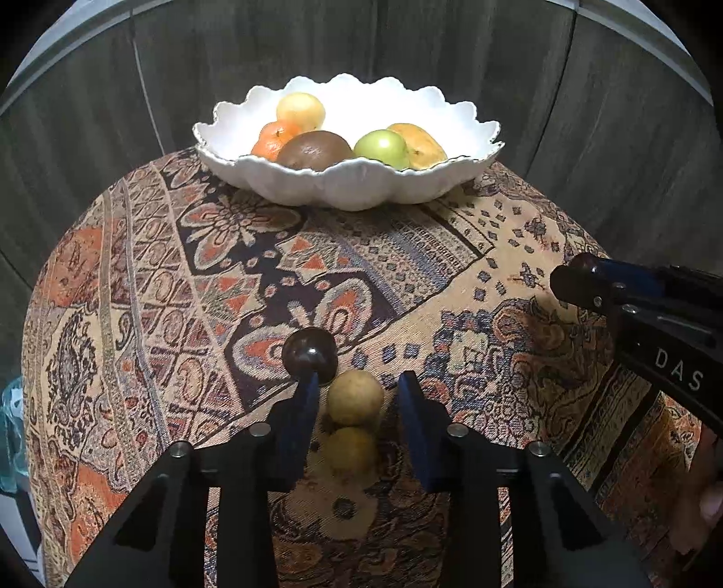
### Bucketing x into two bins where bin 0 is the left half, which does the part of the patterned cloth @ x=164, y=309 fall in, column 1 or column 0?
Column 0.

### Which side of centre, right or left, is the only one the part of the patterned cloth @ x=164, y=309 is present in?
Left.

